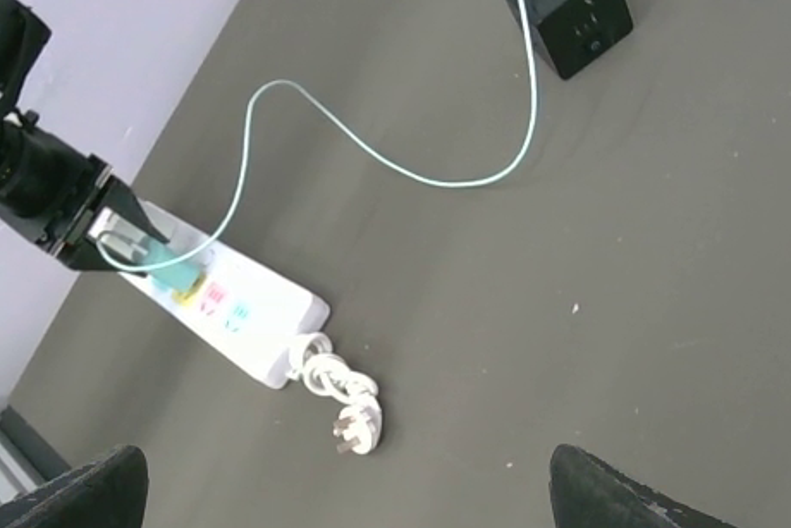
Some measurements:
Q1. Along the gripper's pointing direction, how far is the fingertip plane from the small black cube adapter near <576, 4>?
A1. Approx. 15.4 inches

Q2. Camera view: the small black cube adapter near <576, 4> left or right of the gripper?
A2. Right

